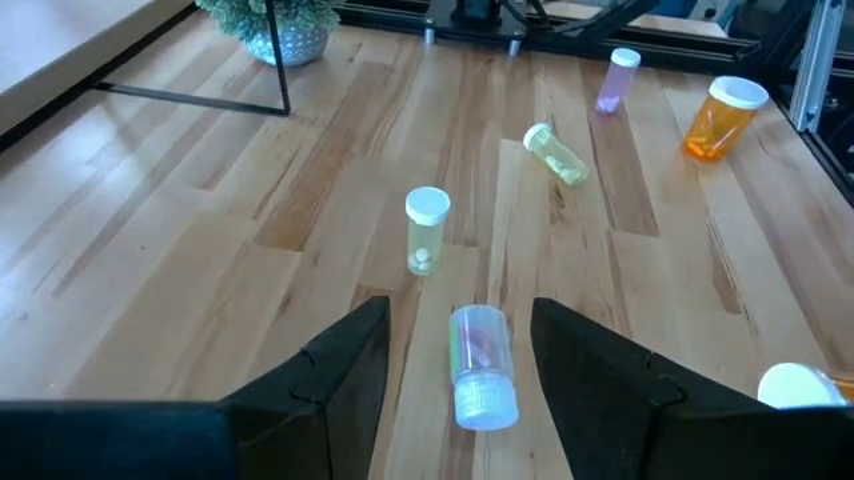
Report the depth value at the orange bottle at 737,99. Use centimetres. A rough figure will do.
37 centimetres

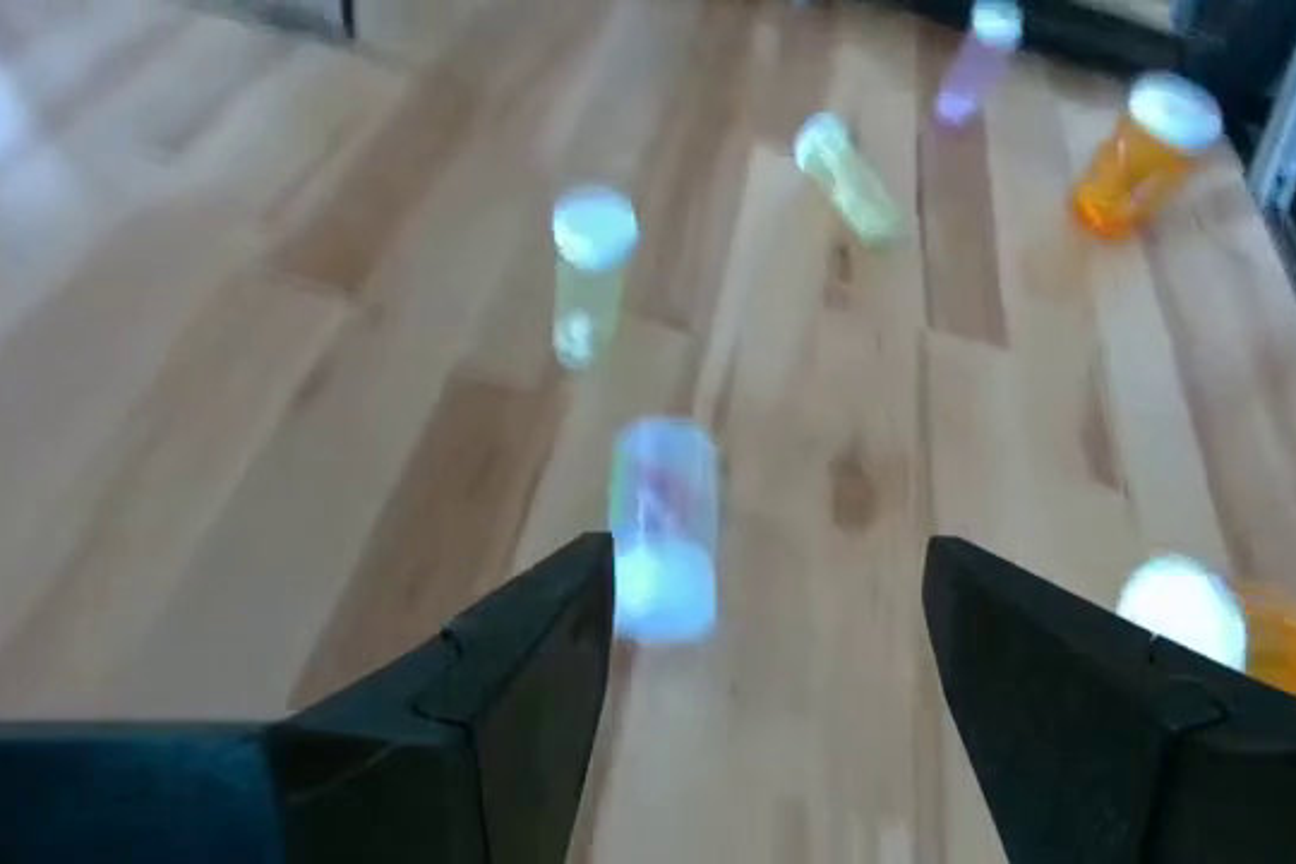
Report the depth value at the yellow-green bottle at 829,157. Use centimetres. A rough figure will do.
38 centimetres

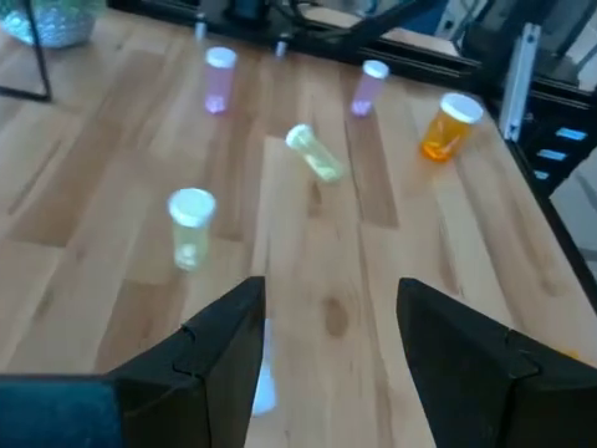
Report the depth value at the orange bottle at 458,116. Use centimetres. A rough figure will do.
42 centimetres

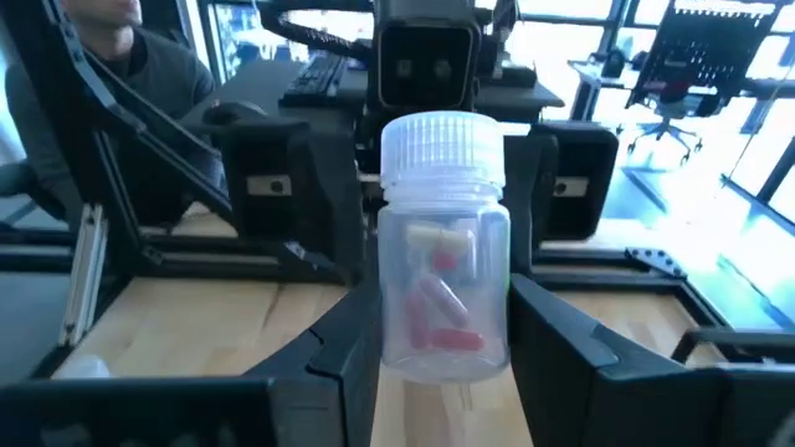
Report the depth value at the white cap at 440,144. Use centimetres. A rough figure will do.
9 centimetres

